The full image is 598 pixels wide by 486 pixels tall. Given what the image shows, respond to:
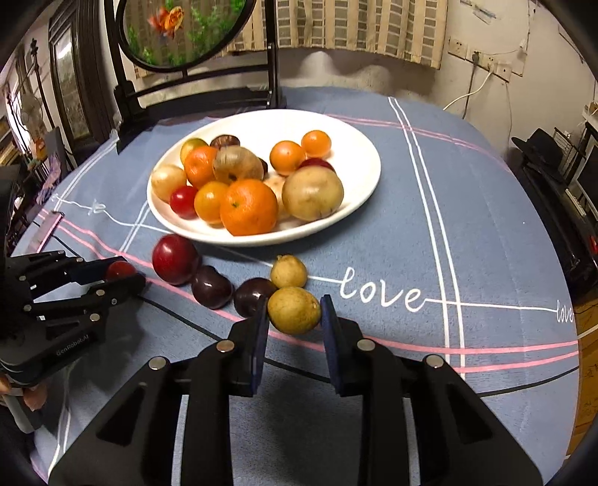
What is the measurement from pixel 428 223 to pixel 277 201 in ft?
0.466

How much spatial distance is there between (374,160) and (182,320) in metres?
0.229

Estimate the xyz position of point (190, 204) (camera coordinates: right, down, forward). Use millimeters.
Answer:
(-96, -36, 191)

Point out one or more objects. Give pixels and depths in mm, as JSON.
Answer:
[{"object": "plate", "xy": [359, 150], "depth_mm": 242}, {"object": "yellow-green fruit", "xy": [294, 309], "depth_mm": 107}]

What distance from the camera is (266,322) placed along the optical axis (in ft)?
0.348

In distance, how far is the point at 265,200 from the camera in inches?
6.08

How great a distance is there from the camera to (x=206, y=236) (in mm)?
156

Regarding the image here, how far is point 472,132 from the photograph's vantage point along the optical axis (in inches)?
13.07

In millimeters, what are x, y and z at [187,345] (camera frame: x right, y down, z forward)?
(-78, 73, 141)

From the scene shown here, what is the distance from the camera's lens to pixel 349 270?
0.171 metres

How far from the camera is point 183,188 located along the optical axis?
19.0 cm

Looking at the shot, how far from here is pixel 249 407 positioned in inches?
4.53

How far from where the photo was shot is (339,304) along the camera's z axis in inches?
6.13

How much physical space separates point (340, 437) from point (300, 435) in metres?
0.025

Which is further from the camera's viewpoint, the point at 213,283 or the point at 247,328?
the point at 213,283

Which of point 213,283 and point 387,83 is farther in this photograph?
point 387,83

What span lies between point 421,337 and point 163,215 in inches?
9.06

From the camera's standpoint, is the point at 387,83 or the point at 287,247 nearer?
the point at 287,247
